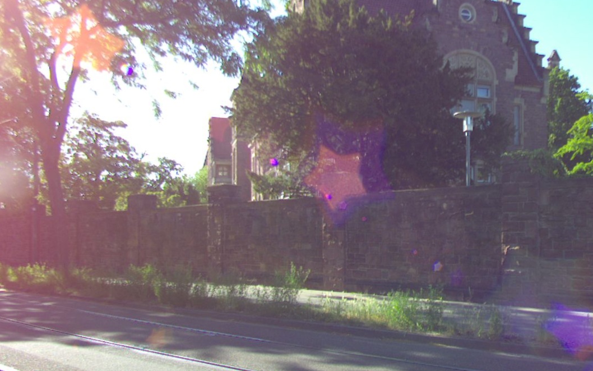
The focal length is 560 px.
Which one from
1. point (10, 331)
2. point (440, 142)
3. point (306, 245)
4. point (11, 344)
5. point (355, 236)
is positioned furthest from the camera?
point (440, 142)

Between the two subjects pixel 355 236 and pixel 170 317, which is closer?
pixel 170 317

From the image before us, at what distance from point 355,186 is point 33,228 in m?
18.9

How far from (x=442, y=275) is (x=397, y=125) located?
6.90 metres

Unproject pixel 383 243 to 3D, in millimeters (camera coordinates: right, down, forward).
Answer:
(1957, 1267, 12358)

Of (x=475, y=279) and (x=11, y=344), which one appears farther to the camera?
(x=475, y=279)

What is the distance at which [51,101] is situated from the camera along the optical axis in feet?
52.0

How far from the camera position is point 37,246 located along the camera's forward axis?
2599 centimetres

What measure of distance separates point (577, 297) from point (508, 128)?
11.2m

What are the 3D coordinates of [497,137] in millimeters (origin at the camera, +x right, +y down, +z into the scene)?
(7015, -1654, 18855)

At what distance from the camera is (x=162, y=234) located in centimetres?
1914

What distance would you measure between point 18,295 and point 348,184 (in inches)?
398

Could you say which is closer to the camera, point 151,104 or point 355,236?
point 355,236

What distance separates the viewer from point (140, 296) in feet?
43.3

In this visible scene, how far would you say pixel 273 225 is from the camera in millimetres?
15149

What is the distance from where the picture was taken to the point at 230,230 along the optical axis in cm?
1654

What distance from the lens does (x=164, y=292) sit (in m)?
12.2

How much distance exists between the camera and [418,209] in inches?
461

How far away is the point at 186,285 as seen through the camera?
11.8 meters

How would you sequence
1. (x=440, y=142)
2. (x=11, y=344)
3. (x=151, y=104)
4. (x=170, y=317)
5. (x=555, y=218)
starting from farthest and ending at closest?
(x=151, y=104) > (x=440, y=142) > (x=170, y=317) > (x=555, y=218) > (x=11, y=344)

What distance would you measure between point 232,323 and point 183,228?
8.39m

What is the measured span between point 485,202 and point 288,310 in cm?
427

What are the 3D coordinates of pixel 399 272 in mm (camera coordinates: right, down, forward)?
(2262, 1848, 11973)
